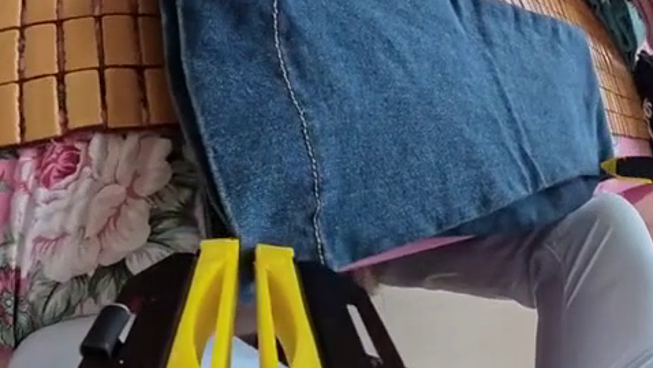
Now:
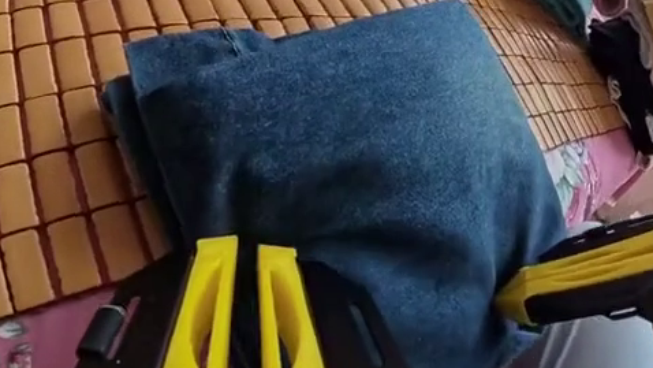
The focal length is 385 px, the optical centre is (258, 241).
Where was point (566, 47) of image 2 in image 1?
[617, 65]
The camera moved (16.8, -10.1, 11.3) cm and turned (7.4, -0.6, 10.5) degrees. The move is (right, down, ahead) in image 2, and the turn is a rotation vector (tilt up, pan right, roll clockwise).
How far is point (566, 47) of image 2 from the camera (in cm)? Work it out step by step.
In image 1: (617, 65)
Lens distortion: too large to triangulate
Estimated depth ≈ 49.5 cm
